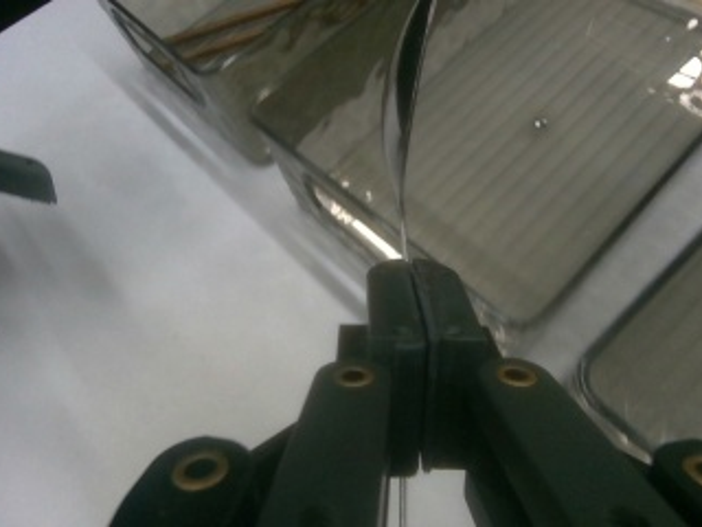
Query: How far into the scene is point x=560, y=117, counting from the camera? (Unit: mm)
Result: 271
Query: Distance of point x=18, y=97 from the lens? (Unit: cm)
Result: 36.0
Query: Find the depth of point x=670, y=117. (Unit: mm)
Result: 261
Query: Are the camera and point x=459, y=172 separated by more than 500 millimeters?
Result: no
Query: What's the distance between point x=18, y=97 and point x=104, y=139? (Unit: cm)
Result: 9.4
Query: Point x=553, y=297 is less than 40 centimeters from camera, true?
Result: yes
